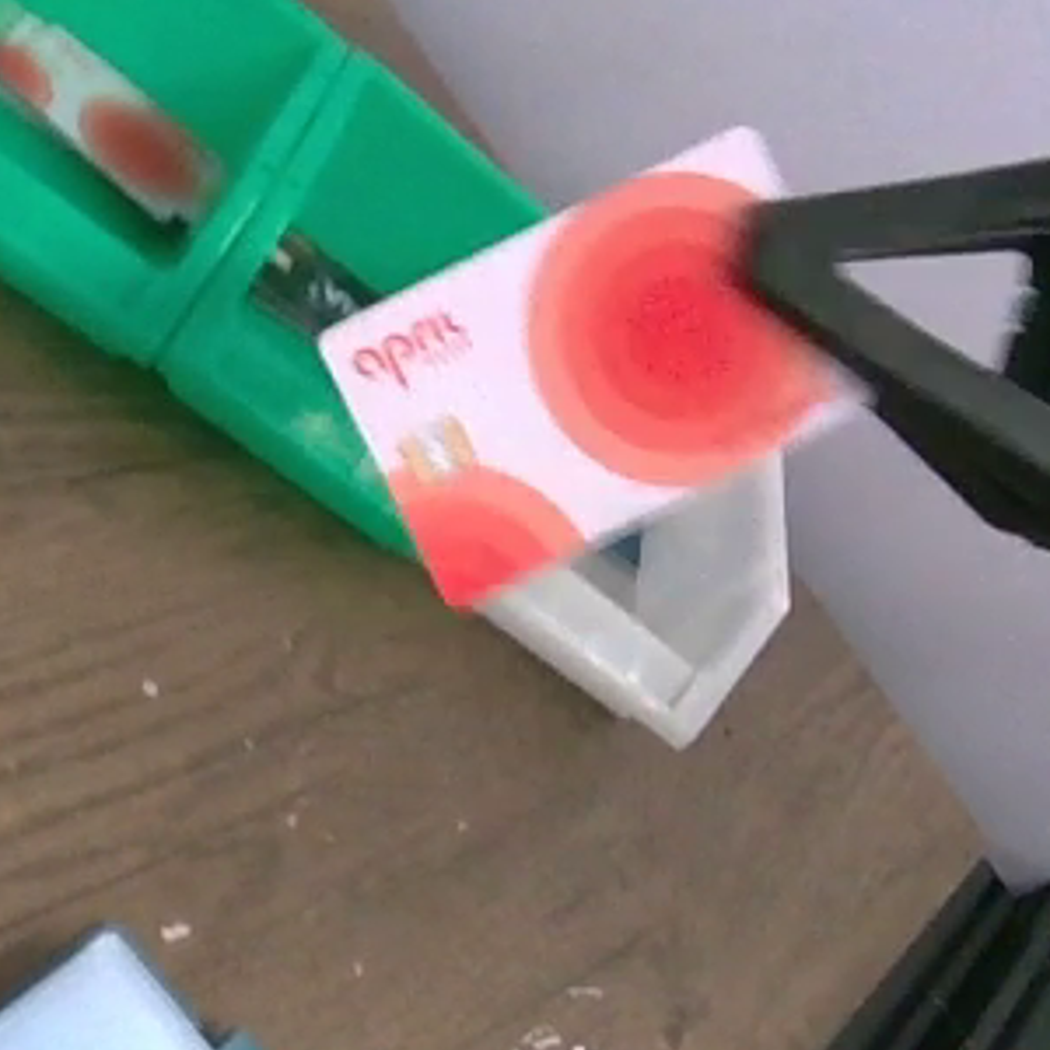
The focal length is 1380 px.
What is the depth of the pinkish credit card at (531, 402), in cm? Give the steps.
Physical size ≈ 7.0 cm
Edge pixels: (385, 475), (746, 297)
Size in pixels = sqrt((746 - 385)^2 + (475 - 297)^2) = 402 px
Distance from the camera = focal length * physical size / size in pixels = 1380 * 7.0 / 402 = 24.0 cm
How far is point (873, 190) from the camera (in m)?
0.231
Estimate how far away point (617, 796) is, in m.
0.529
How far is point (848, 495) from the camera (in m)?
0.764
